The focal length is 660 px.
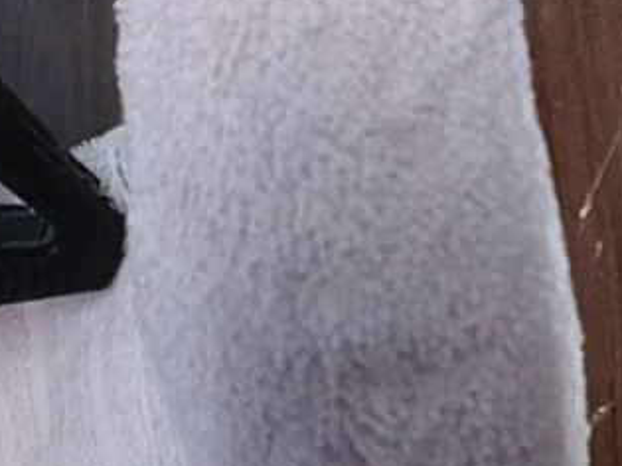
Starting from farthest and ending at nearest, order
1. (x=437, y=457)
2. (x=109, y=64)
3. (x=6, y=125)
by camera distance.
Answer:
(x=109, y=64)
(x=6, y=125)
(x=437, y=457)

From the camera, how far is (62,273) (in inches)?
4.99

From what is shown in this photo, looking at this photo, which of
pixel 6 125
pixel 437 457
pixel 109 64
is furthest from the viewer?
pixel 109 64

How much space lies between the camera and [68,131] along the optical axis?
0.546 ft

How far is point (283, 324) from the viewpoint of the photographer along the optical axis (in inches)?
3.92

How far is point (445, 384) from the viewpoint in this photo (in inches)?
3.55

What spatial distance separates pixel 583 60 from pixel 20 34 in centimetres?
16.2

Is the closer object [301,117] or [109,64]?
[301,117]

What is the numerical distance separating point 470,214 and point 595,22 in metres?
0.038

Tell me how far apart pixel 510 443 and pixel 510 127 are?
0.047 meters

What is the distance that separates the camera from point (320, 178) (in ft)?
0.332

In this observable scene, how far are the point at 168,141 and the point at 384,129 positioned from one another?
0.118 ft

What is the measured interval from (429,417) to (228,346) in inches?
1.35

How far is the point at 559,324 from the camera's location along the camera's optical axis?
0.305ft

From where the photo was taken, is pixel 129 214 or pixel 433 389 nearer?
pixel 433 389

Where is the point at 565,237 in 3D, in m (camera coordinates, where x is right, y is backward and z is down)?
(0.039, -0.098, 0.000)

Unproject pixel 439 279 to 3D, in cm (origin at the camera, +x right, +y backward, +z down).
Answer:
(1.8, -9.4, 0.7)

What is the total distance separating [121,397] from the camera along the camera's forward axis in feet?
0.449

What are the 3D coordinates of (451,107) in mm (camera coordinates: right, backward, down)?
(21, -99, -19)

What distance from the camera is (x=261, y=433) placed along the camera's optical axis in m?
0.099

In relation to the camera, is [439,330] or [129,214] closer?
[439,330]

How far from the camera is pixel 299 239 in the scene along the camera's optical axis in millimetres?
100

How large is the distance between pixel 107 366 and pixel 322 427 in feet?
0.216
